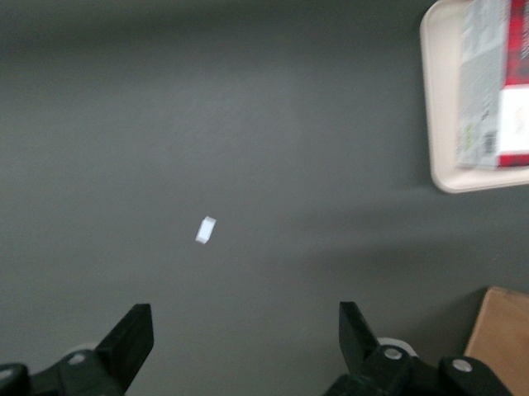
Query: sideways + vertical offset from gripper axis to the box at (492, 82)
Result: Go 28.4 cm right and 15.7 cm up.
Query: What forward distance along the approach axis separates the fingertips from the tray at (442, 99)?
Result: It's 32.1 cm.
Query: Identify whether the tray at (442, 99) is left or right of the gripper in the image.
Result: The answer is right.
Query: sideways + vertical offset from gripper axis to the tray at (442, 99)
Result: Move 26.6 cm right and 14.9 cm up.
